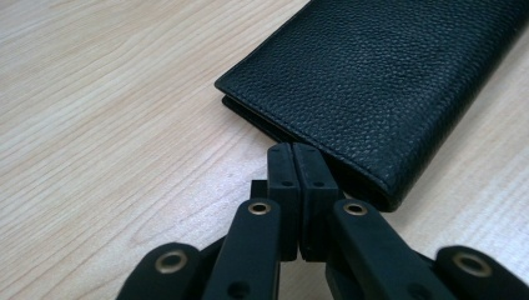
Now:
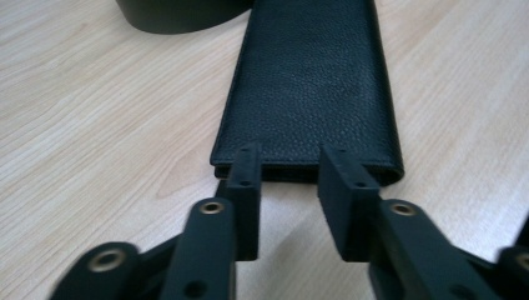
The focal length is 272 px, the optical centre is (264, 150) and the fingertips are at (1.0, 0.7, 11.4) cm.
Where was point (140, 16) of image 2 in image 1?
out of view
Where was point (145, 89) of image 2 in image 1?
[226, 31]
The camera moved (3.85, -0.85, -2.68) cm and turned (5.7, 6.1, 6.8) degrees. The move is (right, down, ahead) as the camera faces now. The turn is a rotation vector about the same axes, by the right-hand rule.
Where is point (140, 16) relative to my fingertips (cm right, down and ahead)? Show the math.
In image 1: out of view, so can't triangulate
Depth ≈ 23.3 cm
Right of the camera ≈ -10.8 cm
Down from the camera ≈ -11.5 cm
From the fingertips = (right, down, depth) − fingertips = (-10.8, -11.5, 23.3) − (1.0, 0.7, 11.4) = (-11.8, -12.2, 11.9) cm
Between the fingers? no
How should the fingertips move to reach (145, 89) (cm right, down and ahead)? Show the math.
In image 1: (226, 31)
Lens distortion: small
With the camera's turn undone = (226, 31) rotated by (-5.7, -6.1, -6.8) degrees = (186, 67)
Parallax in x = 186 − 145 = 41 px
Pixels from centre = 186 − 264 = -78 px
Depth = (focal length × move right − pixels from centre × move ahead) ÷ parallax = (272 × 3.85 − (-78) × (-2.68)) ÷ 41 = (1047.2 − 209.04) ÷ 41 = 838.16 ÷ 41 = 20.4 cm
Right of the camera = (x − centre x) × depth ÷ focal length = (145 − 264) × 20.4 ÷ 272 = -8.9 cm
Down from the camera = (y − centre y) × depth ÷ focal length = (89 − 150) × 20.4 ÷ 272 = -4.6 cm
From the fingertips = (right, down, depth) − fingertips = (-8.9, -4.6, 20.4) − (1.0, 0.7, 11.4) = (-9.9, -5.3, 9.0) cm
Between the fingers? no
